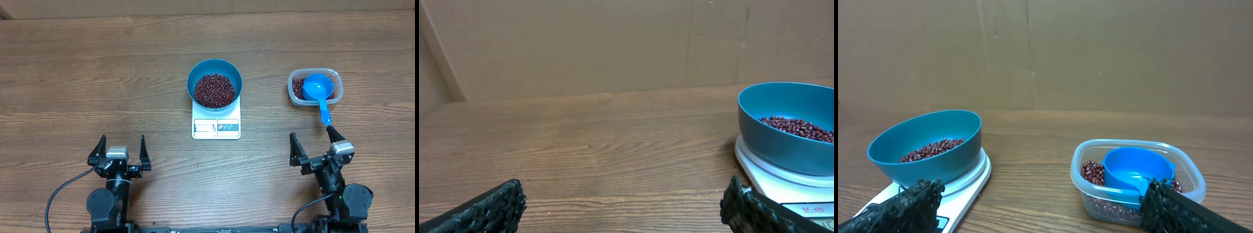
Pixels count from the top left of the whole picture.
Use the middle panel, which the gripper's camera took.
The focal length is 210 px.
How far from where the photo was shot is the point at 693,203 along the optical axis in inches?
10.99

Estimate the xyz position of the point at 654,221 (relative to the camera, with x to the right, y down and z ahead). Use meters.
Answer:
(0.033, 0.130, 0.261)

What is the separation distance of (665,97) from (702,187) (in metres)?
0.307

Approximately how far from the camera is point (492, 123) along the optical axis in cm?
50.4

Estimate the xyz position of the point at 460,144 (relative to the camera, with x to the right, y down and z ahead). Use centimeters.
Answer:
(-35.1, 5.7, 43.7)

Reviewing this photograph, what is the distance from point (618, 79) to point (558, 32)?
0.200 meters

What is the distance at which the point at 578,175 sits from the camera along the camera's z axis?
0.338 meters

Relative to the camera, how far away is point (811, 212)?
0.238 meters

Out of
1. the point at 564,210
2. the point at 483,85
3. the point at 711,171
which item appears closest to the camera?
the point at 564,210

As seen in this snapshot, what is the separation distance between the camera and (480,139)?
44.6 cm

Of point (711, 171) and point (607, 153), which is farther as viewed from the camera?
point (607, 153)

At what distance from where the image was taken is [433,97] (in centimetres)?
59.9

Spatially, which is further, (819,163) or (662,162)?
(662,162)

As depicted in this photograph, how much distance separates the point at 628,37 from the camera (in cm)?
55.2

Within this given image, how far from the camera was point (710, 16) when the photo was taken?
1.738ft

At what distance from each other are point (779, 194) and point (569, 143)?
34.4 cm

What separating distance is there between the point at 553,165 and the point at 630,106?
24.6 cm
